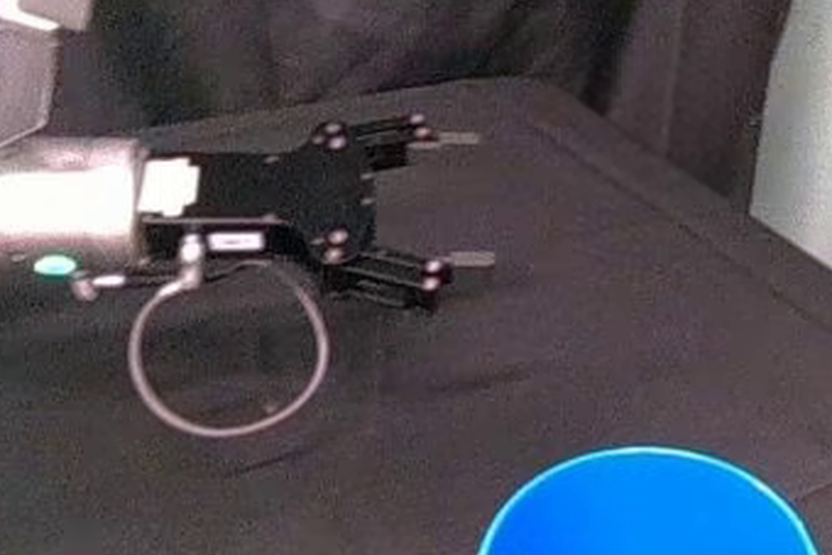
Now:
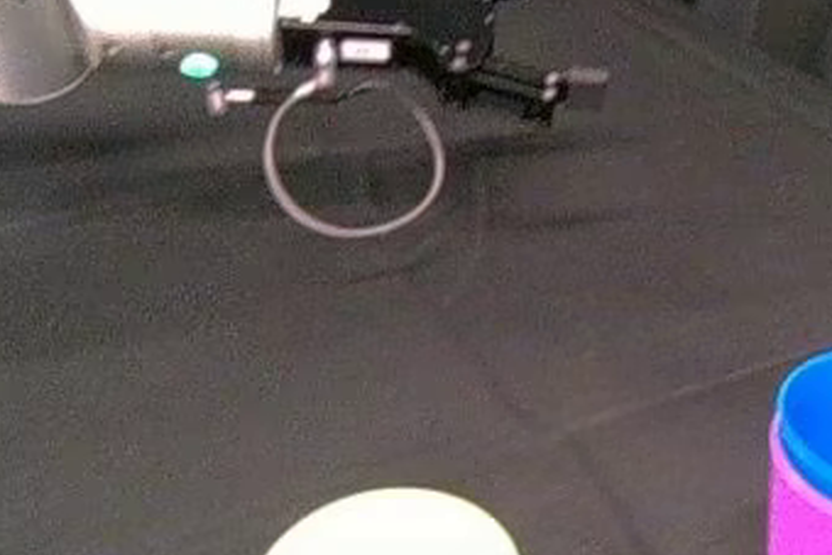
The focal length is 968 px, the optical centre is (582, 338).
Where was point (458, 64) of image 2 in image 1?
[334, 256]
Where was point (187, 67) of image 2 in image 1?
[42, 267]
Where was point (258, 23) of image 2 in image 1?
[117, 219]
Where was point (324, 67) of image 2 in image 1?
[190, 265]
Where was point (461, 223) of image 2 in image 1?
[357, 393]
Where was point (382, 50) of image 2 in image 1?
[254, 240]
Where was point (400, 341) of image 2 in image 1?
[285, 545]
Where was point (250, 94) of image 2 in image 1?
[120, 278]
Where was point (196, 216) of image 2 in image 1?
[72, 397]
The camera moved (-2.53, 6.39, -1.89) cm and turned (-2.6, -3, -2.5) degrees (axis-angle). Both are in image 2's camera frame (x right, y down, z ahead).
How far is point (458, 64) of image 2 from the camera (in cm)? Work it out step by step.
Match in image 1: (334, 256)
Lens distortion: small
Without the rotation = (334, 256) rotated by (2.6, 3, 2.5) degrees = (391, 203)
Parallax in y = 203 − 64 = 139 px
Pixels from centre = 203 − 338 = -135 px
Depth = (focal length × move down − pixels from centre × move ahead) / parallax = (968 × 6.39 − (-135) × (-1.89)) / 139 = (6185.52 − 255.15) / 139 = 5930.37 / 139 = 42.7 cm
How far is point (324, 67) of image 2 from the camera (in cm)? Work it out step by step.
Match in image 1: (190, 265)
Lens distortion: small
Without the rotation = (190, 265) rotated by (2.6, 3, 2.5) degrees = (251, 207)
Parallax in y = 207 − 67 = 140 px
Pixels from centre = 207 − 338 = -131 px
Depth = (focal length × move down − pixels from centre × move ahead) / parallax = (968 × 6.39 − (-131) × (-1.89)) / 140 = (6185.52 − 247.59) / 140 = 5937.93 / 140 = 42.4 cm
